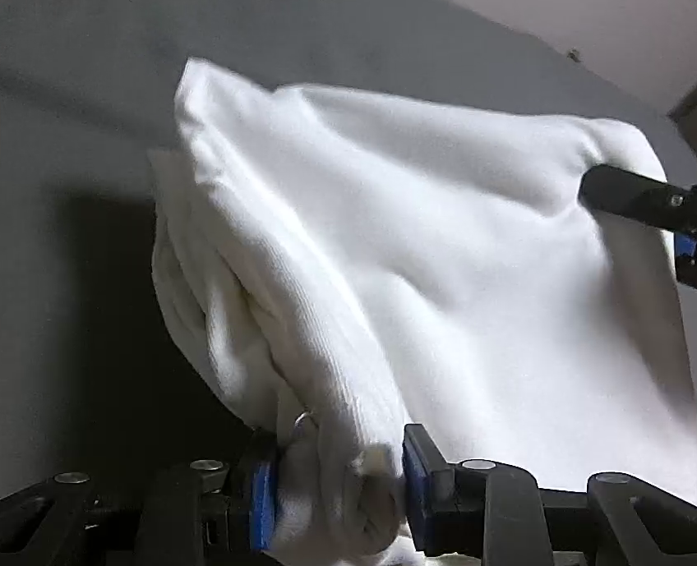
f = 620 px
Report the depth value at the point at (678, 94). In centimetres, please. Reply in plain English.

About 259.1 centimetres.

Report the depth value at the point at (34, 56). In centimetres, please. Reply in plain English.

About 28.8 centimetres.

Report the depth value at the point at (15, 470). In centimetres, please. Reply in plain English.

About 17.7 centimetres.

